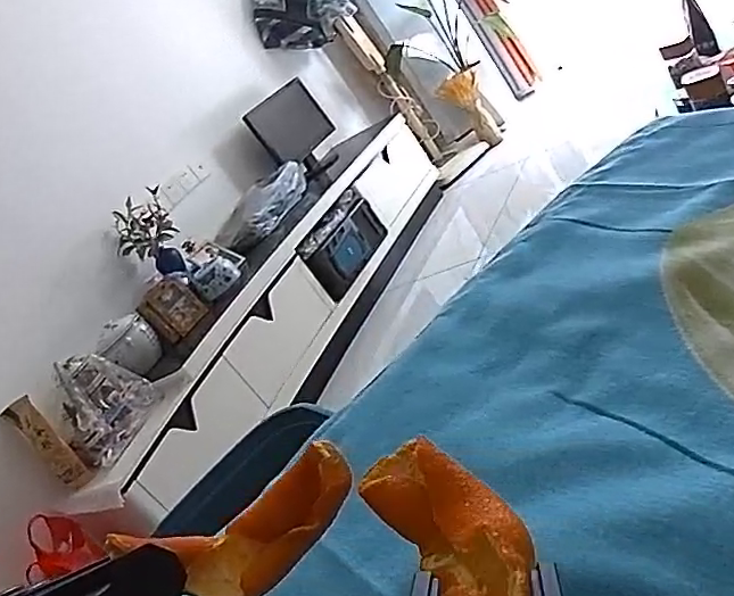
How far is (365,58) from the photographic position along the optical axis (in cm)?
318.5

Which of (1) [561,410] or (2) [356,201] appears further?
(2) [356,201]

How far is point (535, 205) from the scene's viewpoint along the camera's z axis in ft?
8.04

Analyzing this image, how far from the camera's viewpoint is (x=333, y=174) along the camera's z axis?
2682mm

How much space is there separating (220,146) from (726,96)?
2043 mm

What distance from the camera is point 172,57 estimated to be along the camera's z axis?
2582mm

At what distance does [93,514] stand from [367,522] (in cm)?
164.5

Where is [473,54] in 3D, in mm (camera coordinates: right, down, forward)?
(506, -1272, 3436)

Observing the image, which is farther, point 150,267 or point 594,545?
point 150,267

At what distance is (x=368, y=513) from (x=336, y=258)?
2143mm

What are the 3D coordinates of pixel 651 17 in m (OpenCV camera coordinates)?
(1.478, -1.611, 3.426)

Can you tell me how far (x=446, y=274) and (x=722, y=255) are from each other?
2141 millimetres

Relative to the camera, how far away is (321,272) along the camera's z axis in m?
2.33

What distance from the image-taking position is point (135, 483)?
1.63 metres

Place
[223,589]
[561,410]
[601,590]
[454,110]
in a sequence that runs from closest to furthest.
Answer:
[601,590] → [223,589] → [561,410] → [454,110]

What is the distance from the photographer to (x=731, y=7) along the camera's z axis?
2953 millimetres

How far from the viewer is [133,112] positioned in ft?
7.79

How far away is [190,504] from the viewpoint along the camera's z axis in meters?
0.50

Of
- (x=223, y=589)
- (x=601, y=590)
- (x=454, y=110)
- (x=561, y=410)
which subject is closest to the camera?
(x=601, y=590)

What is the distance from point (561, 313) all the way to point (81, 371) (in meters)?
1.78

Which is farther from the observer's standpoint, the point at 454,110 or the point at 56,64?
the point at 454,110

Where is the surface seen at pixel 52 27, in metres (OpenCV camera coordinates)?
(-1.128, -0.986, 2.180)

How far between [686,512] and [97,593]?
16.4 cm
